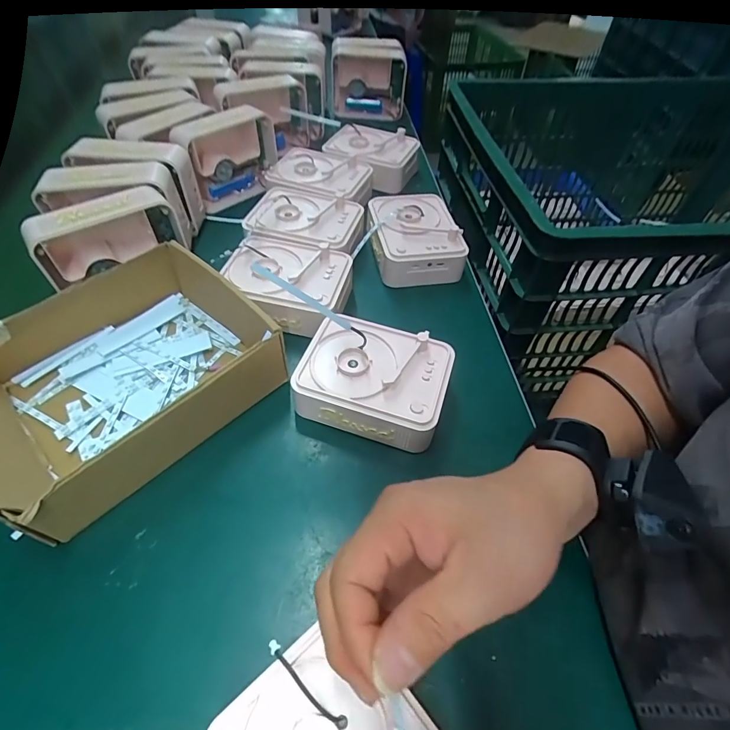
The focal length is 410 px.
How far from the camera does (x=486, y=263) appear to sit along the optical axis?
0.59 metres

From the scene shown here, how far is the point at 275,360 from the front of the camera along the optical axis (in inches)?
14.69

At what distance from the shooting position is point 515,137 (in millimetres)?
806

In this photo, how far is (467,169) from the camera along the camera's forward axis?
643mm

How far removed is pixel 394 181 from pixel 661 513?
1.732 feet

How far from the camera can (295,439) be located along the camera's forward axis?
1.162ft

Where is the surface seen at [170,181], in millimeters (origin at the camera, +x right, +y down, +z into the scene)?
(-208, -197, 440)

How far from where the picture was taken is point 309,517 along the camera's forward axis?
315mm

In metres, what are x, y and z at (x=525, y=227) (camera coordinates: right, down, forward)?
(0.185, -0.158, 0.470)

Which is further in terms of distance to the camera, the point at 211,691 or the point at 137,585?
the point at 137,585

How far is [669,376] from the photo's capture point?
0.29 metres

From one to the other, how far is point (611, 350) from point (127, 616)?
0.41 meters

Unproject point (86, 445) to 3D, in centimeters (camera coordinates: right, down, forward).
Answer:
(-22.7, 6.5, 33.3)

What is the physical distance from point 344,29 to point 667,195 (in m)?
0.88

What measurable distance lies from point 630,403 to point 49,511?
39.0cm

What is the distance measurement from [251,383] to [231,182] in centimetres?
31.7

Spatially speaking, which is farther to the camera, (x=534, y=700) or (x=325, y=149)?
(x=325, y=149)

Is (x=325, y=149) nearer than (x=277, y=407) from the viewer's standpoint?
No

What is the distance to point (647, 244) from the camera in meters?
0.45

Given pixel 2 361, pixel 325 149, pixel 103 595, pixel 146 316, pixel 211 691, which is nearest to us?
pixel 211 691

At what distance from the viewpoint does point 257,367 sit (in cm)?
37.0

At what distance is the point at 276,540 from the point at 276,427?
0.10m

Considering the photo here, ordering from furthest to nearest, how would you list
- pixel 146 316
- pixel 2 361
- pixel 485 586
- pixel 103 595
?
pixel 146 316 > pixel 2 361 > pixel 103 595 > pixel 485 586
